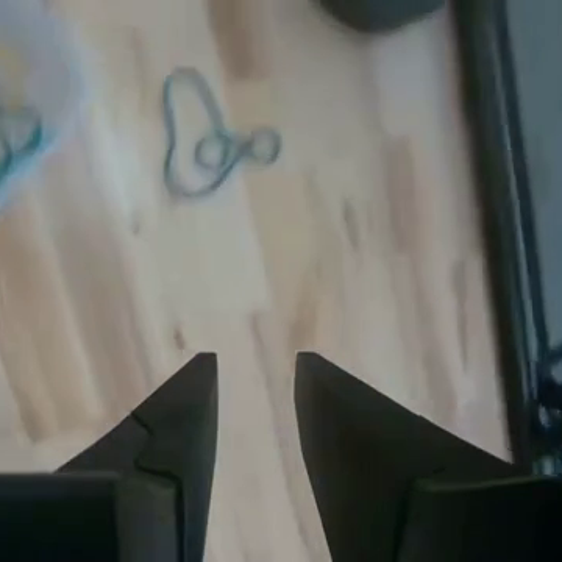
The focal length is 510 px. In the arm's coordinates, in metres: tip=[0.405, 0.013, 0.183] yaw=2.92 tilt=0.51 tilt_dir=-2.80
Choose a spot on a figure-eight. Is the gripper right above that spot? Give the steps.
Figure-eight: at (211, 141)
Spot straight below the gripper: (76, 287)
Gap right in the image ≈ 0.086 m
Gap up in the image ≈ 0.090 m
Image right, in the arm's axes = (cos(yaw), sin(yaw)) = (cos(2.92), sin(2.92)) = (-0.976, 0.220)
Image up, in the arm's axes = (-sin(yaw), cos(yaw)) = (-0.220, -0.976)
Move = gap right · image right + gap up · image up = 0.086 · (-0.976, 0.220) + 0.090 · (-0.220, -0.976) = (-0.104, -0.069) m
Target = tip + move = (0.405, 0.013) + (-0.104, -0.069) = (0.301, -0.056) m
Distance to move = √((-0.104)² + (-0.069)²) = 0.125 m
Lined up (within 0.02 m)? 0.125 ≥ 0.02, so no
